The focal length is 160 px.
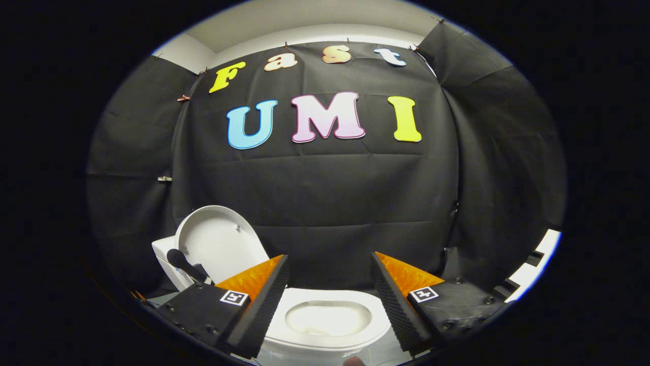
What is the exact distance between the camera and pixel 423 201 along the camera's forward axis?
763mm

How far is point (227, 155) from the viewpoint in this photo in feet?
2.571

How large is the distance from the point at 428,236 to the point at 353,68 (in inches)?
48.79

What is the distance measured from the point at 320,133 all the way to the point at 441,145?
0.683 m

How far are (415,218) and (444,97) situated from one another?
0.953m

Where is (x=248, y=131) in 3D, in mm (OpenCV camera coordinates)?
(-452, -342, 778)

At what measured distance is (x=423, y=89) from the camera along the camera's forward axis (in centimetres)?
74.3

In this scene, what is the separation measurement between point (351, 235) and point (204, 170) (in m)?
0.968

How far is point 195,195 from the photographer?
804 millimetres

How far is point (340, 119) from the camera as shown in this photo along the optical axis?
29.99 inches

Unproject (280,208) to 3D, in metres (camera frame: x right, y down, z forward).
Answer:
(-0.245, 0.130, 0.784)

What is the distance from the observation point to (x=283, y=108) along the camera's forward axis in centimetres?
77.0

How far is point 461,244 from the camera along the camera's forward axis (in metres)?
0.693

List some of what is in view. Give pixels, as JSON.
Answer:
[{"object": "cistern", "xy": [163, 256]}]

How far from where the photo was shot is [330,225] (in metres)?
0.781
